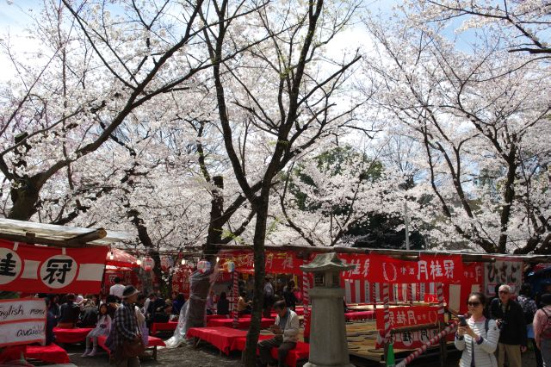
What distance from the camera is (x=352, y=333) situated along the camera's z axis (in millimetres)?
13531

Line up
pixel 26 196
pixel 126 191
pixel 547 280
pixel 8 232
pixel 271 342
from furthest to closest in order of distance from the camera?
pixel 126 191, pixel 547 280, pixel 271 342, pixel 26 196, pixel 8 232

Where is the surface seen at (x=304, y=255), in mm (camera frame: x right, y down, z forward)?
(697, 1738, 10875)

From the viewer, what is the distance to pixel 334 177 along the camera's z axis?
956 inches

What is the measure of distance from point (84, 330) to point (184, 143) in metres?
7.44

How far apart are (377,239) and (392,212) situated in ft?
26.7

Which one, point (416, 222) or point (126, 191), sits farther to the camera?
point (416, 222)

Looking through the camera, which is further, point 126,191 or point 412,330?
point 126,191

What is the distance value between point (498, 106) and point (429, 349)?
8381 mm

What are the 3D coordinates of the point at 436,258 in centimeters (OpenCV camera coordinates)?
(372, 174, 1041)

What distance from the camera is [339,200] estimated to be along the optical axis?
23.7 meters

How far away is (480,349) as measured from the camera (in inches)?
203

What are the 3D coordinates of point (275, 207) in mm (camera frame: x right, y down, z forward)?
(-21, 1179, 22391)

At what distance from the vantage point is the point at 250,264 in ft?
43.1

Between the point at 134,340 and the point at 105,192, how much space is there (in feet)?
30.1

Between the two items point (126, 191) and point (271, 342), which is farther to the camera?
point (126, 191)

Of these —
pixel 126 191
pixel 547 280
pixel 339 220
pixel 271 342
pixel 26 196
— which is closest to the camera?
pixel 26 196

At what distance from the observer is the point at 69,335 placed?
13.2 m

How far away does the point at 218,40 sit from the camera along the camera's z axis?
29.0ft

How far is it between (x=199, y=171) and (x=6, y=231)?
380 inches

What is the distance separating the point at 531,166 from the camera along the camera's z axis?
17.3m

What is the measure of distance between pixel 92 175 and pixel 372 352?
10.9 meters

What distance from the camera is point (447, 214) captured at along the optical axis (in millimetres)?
15992
